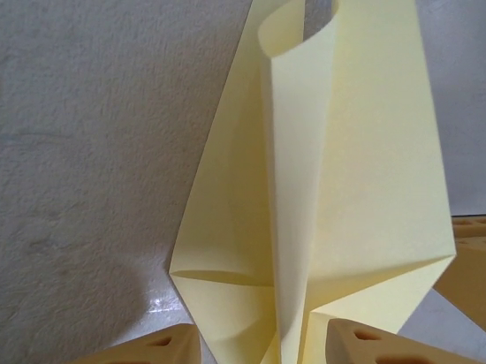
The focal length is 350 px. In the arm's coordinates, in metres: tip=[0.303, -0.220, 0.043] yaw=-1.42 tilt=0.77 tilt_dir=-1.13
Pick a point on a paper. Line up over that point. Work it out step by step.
Paper: pixel (316, 221)
Spot straight below the gripper: (214, 305)
Gap right in the image ≈ 0.028 m
Gap up in the image ≈ 0.026 m
Image right, in the arm's axes = (cos(yaw), sin(yaw)) = (cos(-1.42), sin(-1.42)) = (0.150, -0.989)
Image up, in the arm's axes = (-sin(yaw), cos(yaw)) = (0.989, 0.150)
Move = gap right × image right + gap up × image up = 0.028 × (0.150, -0.989) + 0.026 × (0.989, 0.150) = (0.030, -0.024) m
Target = tip + move = (0.303, -0.220) + (0.030, -0.024) = (0.333, -0.244) m
Length of the move = √(0.030² + (-0.024)²) = 0.038 m
Lined up to begin with (within 0.02 m)? 0.038 ≥ 0.02, so no
